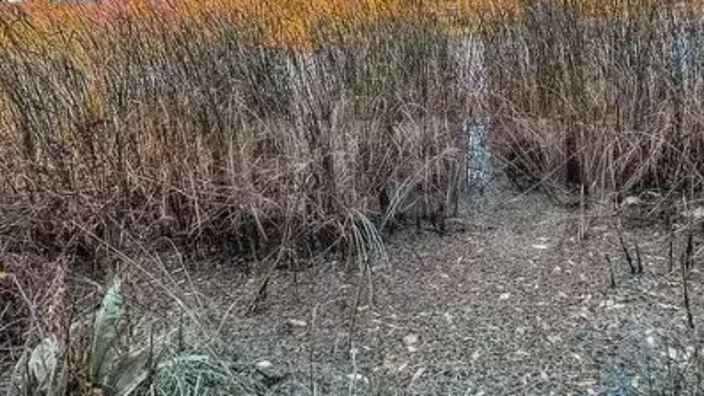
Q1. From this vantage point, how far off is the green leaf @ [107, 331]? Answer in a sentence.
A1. Measured from the camera, the green leaf @ [107, 331] is 183 centimeters away.

